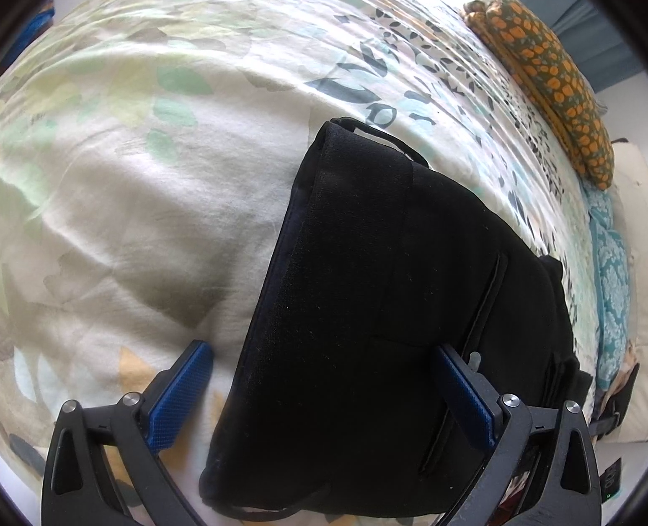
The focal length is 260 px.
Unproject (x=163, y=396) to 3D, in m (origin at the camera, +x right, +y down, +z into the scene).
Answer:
(-0.050, 0.041, 0.061)

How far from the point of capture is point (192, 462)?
0.242ft

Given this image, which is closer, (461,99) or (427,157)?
(427,157)

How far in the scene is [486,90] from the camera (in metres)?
0.295

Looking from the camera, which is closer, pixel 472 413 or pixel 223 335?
pixel 472 413

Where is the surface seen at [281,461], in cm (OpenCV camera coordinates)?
(-1.4, 6.5, 6.6)

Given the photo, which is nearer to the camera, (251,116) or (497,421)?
(497,421)

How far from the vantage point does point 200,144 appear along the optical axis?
4.23 inches

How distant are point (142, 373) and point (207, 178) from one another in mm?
90

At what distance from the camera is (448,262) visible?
0.088 meters

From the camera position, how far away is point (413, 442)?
8.6cm

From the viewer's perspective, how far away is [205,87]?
11.5cm

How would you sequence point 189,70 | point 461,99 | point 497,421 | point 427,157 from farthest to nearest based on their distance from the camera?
point 461,99, point 427,157, point 189,70, point 497,421

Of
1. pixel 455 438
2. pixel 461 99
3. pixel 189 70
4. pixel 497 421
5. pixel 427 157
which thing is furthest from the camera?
pixel 461 99

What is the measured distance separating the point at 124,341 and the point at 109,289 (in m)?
0.023

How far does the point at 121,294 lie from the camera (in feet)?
0.267

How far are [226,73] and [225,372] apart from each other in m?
0.169

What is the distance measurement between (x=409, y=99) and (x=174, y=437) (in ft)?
0.874

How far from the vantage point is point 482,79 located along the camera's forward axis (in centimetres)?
31.0

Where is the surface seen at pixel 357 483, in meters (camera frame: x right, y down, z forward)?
(0.014, 0.090, 0.076)

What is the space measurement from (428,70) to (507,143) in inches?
6.06

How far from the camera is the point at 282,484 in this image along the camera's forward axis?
65 millimetres

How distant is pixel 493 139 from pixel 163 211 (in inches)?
13.72
